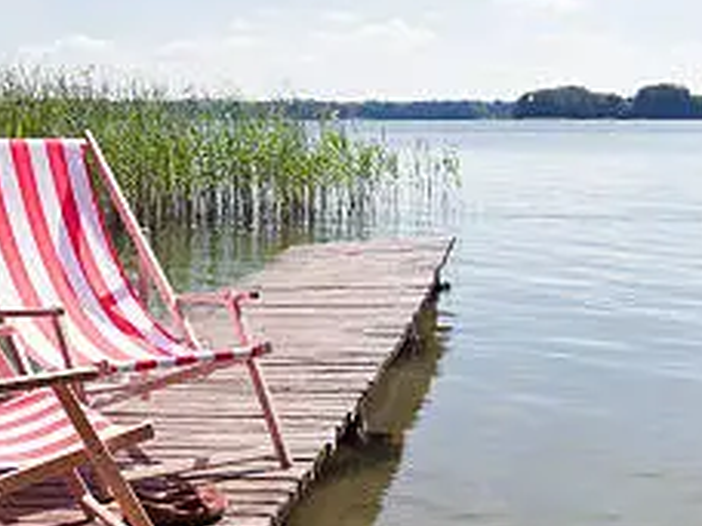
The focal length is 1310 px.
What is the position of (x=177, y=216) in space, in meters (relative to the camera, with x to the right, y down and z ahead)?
(-1.81, -0.48, 13.68)

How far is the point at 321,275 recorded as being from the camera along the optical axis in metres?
9.25

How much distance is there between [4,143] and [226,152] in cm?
943

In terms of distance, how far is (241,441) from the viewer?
4.58 meters

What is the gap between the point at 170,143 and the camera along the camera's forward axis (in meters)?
13.3

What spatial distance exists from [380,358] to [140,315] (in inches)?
77.1

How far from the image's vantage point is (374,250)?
10.7 m

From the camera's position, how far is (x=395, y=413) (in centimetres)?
643

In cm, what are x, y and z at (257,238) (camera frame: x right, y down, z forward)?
(-97, -26, 1361)

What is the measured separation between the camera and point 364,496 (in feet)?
16.4

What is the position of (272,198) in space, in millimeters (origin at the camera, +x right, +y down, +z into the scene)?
(-860, -709, 14349)

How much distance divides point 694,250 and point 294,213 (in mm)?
4332

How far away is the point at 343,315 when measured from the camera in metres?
7.48

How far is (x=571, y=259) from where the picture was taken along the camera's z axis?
1274 cm

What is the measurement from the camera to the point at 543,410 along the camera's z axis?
21.0 feet

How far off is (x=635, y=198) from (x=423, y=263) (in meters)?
11.9

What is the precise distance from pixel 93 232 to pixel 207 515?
135 cm
